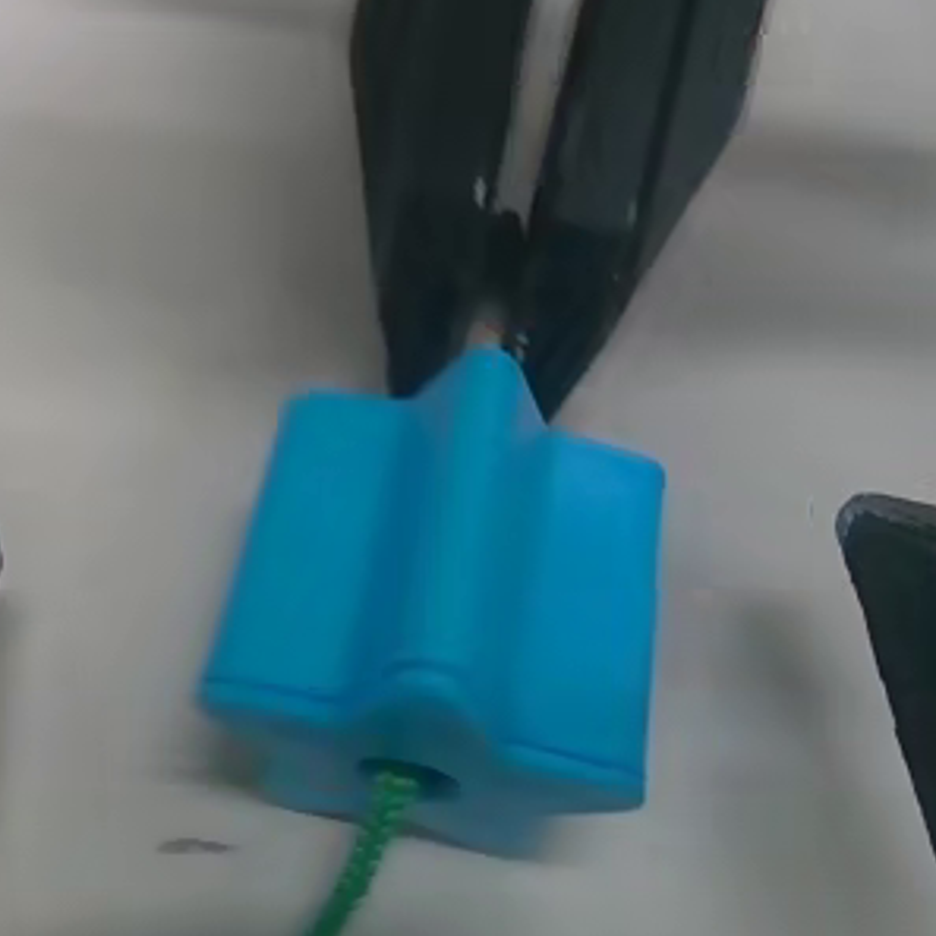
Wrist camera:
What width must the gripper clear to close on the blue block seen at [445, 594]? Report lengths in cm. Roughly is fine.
Best guess: 3 centimeters.
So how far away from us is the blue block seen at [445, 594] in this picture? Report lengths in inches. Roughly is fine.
Maybe 3 inches.
